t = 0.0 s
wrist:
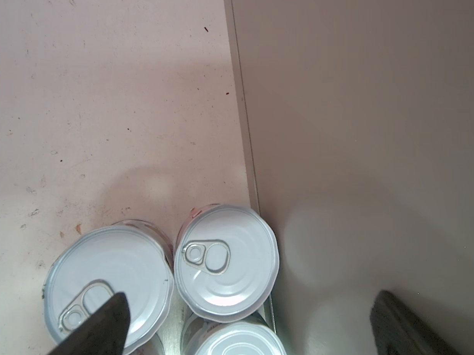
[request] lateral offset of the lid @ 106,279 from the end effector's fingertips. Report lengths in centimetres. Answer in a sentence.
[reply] It's 9 cm left.
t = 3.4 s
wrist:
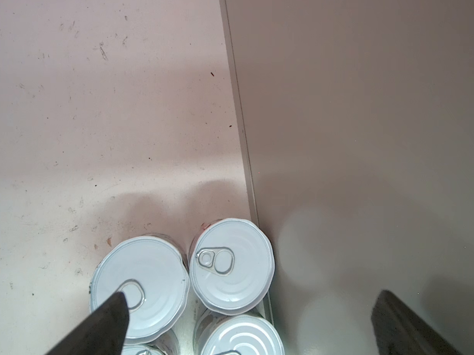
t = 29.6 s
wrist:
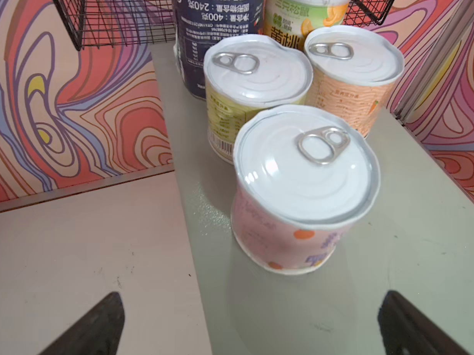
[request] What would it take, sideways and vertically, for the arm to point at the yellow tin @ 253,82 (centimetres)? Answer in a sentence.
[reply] It needs 0 cm right and 5 cm up.
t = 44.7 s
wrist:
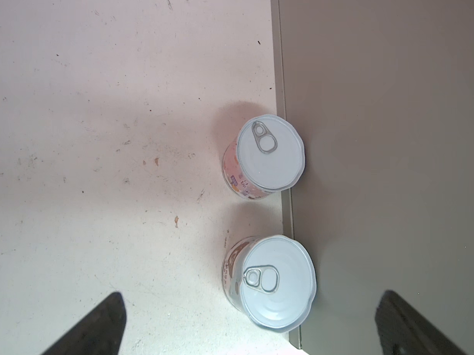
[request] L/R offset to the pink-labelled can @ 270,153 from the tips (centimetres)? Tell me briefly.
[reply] Estimate: 2 cm right.
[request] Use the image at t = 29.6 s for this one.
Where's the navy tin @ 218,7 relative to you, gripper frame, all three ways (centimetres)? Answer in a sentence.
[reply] The fingertips need to go 2 cm left, 10 cm up and 15 cm forward.
